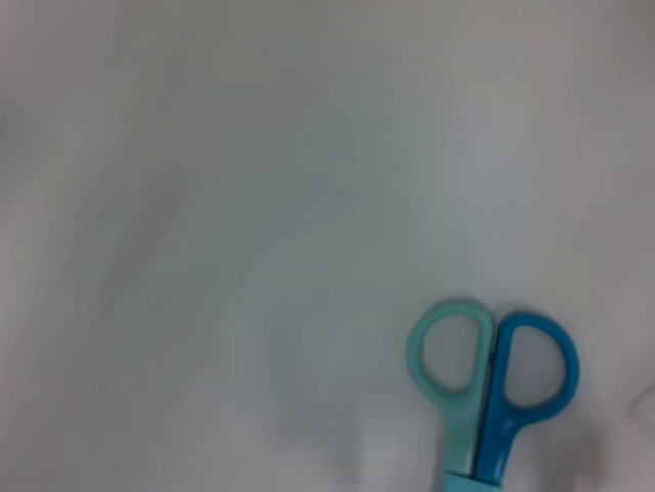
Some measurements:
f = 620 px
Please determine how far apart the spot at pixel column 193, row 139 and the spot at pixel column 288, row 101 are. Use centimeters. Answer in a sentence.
A string stretched from the spot at pixel column 193, row 139 to the spot at pixel column 288, row 101 would measure 3.7 centimeters.
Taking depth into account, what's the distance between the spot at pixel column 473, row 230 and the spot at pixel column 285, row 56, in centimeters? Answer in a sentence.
The straight-line distance between the spot at pixel column 473, row 230 and the spot at pixel column 285, row 56 is 8.7 centimeters.
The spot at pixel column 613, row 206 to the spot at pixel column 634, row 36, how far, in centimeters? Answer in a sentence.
The distance of the spot at pixel column 613, row 206 from the spot at pixel column 634, row 36 is about 5.1 centimeters.
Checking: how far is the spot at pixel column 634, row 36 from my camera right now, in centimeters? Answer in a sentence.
From the viewpoint of this photo, the spot at pixel column 634, row 36 is 18.6 centimeters away.
